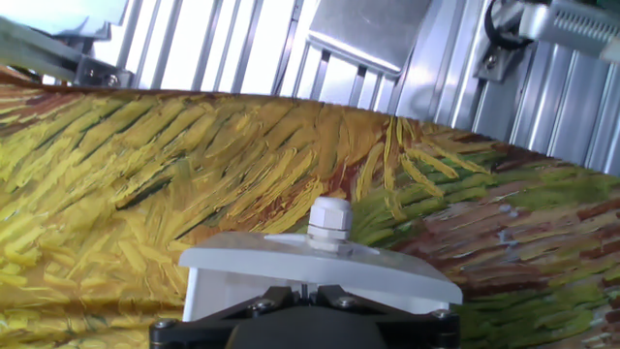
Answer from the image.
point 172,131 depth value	0.443 m
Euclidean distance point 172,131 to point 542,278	0.400 m
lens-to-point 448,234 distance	0.441 m
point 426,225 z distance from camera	0.441 m
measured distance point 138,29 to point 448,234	0.377 m
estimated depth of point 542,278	0.439 m
